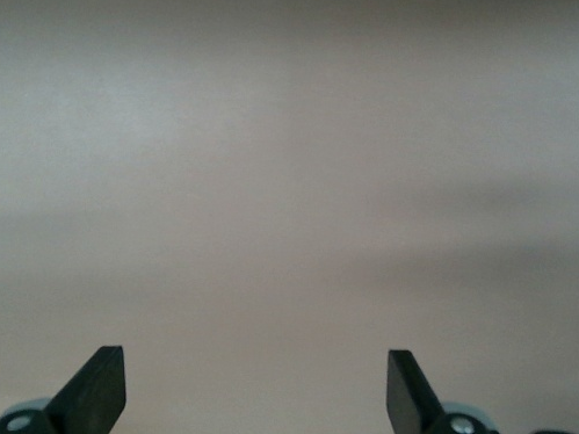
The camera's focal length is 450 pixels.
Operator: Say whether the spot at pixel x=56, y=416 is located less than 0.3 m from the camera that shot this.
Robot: Yes
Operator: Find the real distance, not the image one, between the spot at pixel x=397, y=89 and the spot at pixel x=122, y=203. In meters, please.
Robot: roughly 0.334 m
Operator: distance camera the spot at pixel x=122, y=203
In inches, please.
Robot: Depth: 20.3 in.
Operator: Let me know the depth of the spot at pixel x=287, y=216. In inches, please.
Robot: Roughly 20.0 in from the viewpoint.
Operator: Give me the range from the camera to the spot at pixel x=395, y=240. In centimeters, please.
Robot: About 50.6 cm from the camera.
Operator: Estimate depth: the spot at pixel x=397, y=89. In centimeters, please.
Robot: 47.8 cm from the camera.
